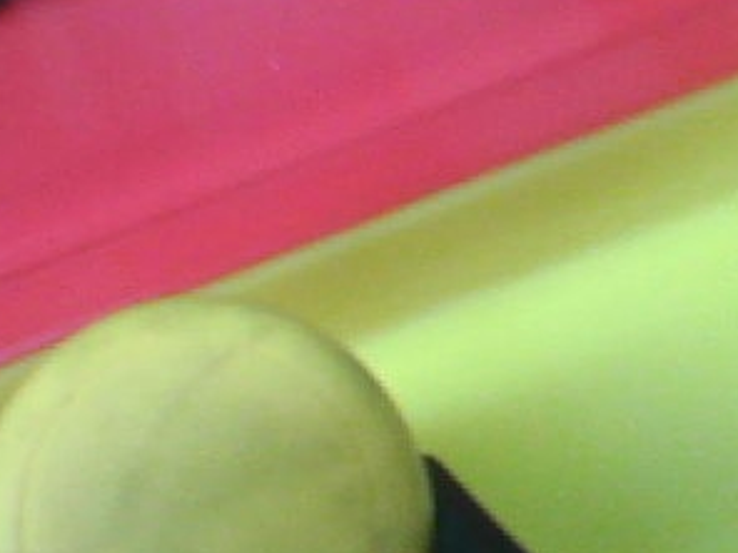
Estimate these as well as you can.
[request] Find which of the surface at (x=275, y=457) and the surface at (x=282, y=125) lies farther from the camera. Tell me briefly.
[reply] The surface at (x=282, y=125) is further.
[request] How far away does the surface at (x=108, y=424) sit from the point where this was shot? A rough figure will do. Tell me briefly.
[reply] About 10 centimetres from the camera.
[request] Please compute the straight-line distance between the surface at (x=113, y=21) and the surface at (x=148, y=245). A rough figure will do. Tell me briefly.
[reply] The distance is about 7 centimetres.
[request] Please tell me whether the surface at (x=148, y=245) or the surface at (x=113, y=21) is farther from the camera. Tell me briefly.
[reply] The surface at (x=113, y=21) is further away.
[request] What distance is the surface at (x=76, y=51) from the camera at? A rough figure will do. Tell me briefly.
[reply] 24 centimetres or so.
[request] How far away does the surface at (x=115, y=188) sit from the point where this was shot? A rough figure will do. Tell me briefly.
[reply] Around 23 centimetres.
